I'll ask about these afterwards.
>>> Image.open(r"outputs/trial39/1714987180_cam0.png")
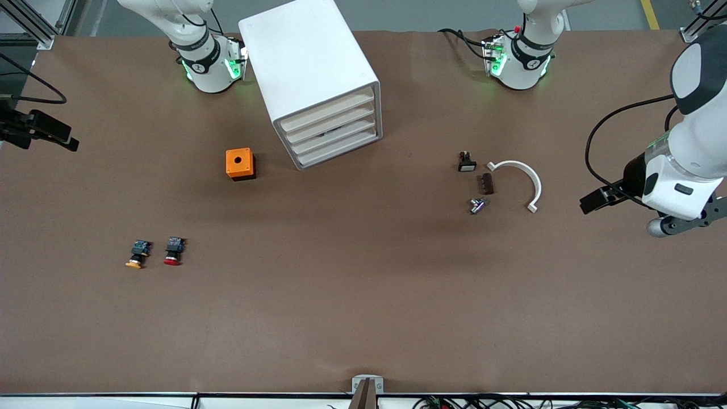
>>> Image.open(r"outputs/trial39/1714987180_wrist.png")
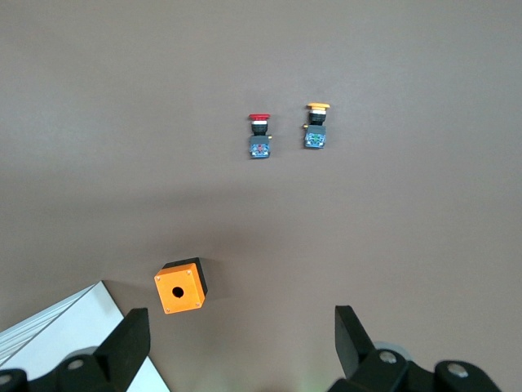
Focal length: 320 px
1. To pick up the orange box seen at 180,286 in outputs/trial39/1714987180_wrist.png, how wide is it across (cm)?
8.1
